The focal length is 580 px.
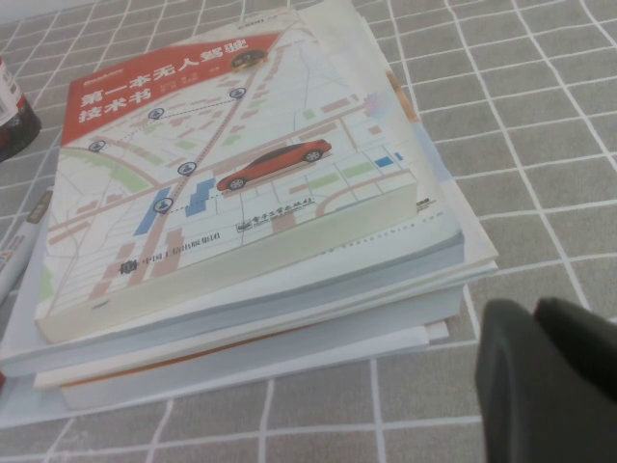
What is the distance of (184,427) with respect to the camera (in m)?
0.265

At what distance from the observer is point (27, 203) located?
42.7 cm

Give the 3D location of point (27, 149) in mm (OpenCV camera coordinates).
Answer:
(-226, -74, 487)

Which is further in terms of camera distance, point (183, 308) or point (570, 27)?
point (570, 27)

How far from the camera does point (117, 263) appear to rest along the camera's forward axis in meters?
0.272

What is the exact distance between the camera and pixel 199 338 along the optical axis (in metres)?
0.255

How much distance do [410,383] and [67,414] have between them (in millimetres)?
164

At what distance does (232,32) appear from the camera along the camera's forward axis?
1.414 ft

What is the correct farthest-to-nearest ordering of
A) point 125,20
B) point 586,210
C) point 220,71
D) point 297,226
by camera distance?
point 125,20 > point 220,71 > point 586,210 > point 297,226

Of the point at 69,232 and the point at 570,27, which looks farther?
the point at 570,27

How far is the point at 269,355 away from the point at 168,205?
9.3 centimetres

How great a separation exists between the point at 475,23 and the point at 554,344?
439 millimetres

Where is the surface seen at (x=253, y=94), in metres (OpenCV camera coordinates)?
(-0.029, -0.088, 0.357)

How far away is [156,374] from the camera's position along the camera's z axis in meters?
0.269

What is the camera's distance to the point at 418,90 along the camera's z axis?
42.4 cm

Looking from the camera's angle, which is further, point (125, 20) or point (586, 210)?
point (125, 20)

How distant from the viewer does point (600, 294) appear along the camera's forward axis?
10.38 inches

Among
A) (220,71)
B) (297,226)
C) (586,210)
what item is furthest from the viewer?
(220,71)

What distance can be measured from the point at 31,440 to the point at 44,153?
10.54 inches

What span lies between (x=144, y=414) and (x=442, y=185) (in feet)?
0.609

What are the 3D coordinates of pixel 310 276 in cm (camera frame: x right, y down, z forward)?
(0.4, 1.6, 25.0)

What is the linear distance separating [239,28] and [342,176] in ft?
0.700

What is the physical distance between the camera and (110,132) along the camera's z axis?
372 millimetres
